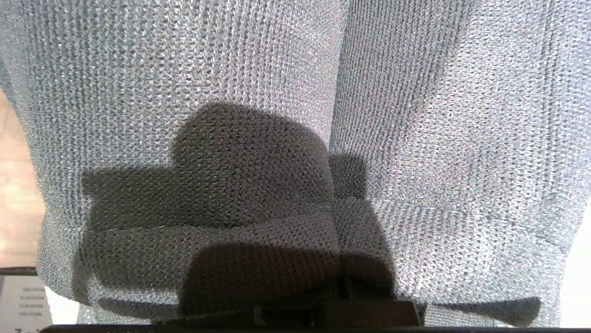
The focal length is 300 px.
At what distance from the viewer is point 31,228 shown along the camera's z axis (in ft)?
2.066

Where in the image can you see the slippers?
(184, 70)

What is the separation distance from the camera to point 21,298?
37.2cm
